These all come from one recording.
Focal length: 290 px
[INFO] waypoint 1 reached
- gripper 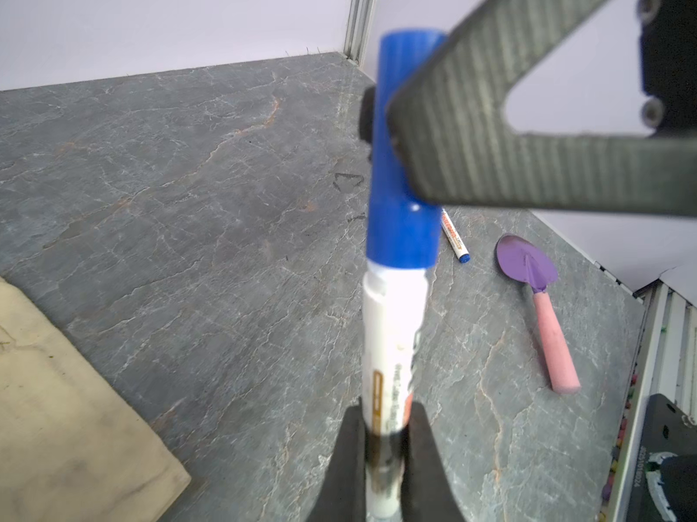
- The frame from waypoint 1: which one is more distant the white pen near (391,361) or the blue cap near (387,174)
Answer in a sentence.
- The more distant is the white pen.
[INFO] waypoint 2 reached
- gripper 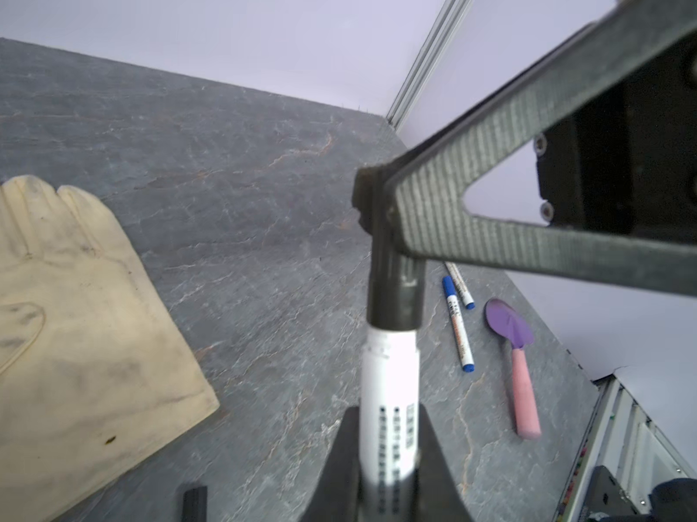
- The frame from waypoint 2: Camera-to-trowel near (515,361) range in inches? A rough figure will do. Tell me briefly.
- 15 inches or so.
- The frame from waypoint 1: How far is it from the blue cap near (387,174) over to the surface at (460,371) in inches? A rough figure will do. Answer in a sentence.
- They're about 11 inches apart.
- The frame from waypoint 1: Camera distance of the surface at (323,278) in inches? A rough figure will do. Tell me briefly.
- Looks like 12 inches.
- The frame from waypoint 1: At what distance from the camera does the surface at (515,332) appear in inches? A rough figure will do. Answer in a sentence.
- The surface at (515,332) sits about 13 inches away.
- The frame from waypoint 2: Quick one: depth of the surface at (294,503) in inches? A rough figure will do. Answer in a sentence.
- Its depth is about 9 inches.
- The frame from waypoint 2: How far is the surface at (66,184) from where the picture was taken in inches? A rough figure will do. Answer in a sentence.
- That's 12 inches.
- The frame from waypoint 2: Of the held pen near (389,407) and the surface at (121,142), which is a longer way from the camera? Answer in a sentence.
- The surface at (121,142) is more distant.
